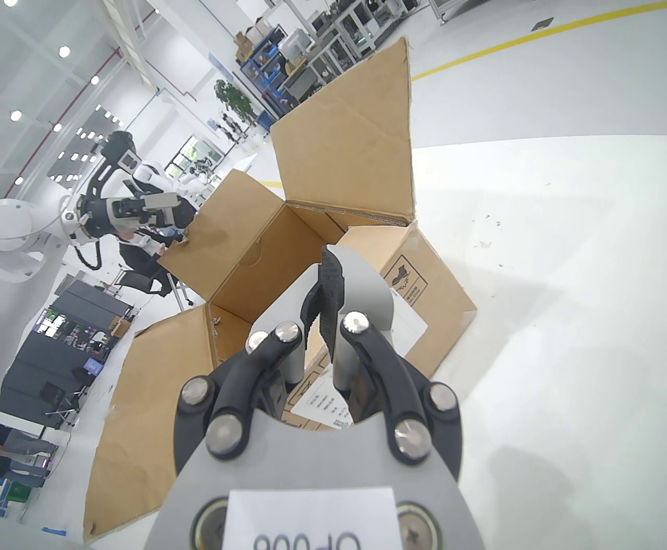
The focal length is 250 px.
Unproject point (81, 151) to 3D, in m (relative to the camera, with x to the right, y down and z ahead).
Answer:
(-4.996, -2.428, 4.939)

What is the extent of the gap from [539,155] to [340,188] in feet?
0.970

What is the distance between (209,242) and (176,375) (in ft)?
0.761

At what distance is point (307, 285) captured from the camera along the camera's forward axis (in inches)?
4.28

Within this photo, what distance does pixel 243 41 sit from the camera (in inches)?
178.22

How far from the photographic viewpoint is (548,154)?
30.8 centimetres

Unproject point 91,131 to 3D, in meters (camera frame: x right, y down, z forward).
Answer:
(-4.808, -2.877, 4.975)

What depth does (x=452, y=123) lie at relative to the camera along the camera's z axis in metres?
1.517

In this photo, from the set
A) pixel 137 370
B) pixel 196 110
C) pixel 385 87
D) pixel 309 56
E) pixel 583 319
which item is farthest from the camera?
pixel 196 110

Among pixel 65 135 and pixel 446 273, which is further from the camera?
pixel 65 135

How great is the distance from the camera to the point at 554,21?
1.316 m

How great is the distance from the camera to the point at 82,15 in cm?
355.8

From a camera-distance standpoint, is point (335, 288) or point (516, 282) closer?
point (335, 288)

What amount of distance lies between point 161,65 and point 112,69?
3.450 ft

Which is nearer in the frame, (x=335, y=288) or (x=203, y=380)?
(x=203, y=380)

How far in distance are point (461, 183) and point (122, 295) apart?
5579 mm

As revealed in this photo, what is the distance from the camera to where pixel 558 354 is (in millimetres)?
204

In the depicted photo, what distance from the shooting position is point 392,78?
167mm

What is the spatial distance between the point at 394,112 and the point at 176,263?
0.420 metres

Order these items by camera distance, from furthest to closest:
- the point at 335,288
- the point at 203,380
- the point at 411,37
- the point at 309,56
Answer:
the point at 309,56, the point at 411,37, the point at 335,288, the point at 203,380

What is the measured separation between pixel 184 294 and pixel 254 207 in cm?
274.5

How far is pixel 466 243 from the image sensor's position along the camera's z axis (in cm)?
33.0

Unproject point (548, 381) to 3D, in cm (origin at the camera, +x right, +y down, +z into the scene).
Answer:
(19.7, 9.8, 20.0)
